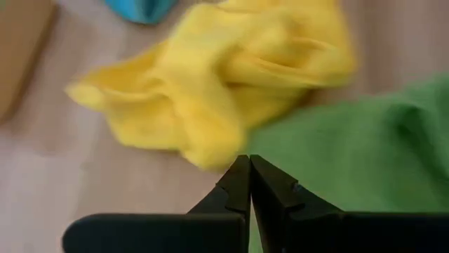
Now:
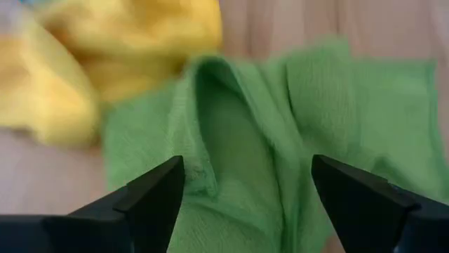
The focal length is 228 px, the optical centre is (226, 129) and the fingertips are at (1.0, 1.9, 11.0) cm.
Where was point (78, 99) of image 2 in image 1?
[228, 126]
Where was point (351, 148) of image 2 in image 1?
out of view
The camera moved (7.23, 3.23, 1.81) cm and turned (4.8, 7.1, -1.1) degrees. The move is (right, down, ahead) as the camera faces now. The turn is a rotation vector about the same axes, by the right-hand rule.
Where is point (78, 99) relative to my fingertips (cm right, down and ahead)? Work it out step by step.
Same point in image 1: (228, 126)
Lens distortion: small
With the camera's turn undone = (228, 126) rotated by (-4.8, -7.1, 1.1) degrees = (199, 145)
Shift in x = 199 - 78 = 121 px
Pixels from centre = 199 - 226 = -27 px
Depth = (focal length * move right - pixels from centre * move ahead) / shift = (228 * 7.23 - (-27) * 1.81) / 121 = (1648.44 - (-48.87)) / 121 = 1697.31 / 121 = 14.0 cm
Right of the camera = (x - centre x) * depth / focal length = (78 - 226) * 14.0 / 228 = -9.1 cm
Down from the camera = (y - centre y) * depth / focal length = (99 - 129) * 14.0 / 228 = -1.8 cm
Offset = (right, down, depth) - fingertips = (-9.1, -1.8, 14.0) - (1.0, 1.9, 11.0) = (-10.1, -3.7, 3.0) cm
Between the fingers? no
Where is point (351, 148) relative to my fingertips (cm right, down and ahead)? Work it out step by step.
Same point in image 1: out of view, so can't triangulate
Estimated depth ~ 13.1 cm
Right of the camera = (x - centre x) * depth / focal length = (351 - 226) * 13.1 / 228 = 7.2 cm
Down from the camera = (y - centre y) * depth / focal length = (148 - 129) * 13.1 / 228 = 1.1 cm
Offset = (right, down, depth) - fingertips = (7.2, 1.1, 13.1) - (1.0, 1.9, 11.0) = (6.2, -0.8, 2.1) cm
Between the fingers? no
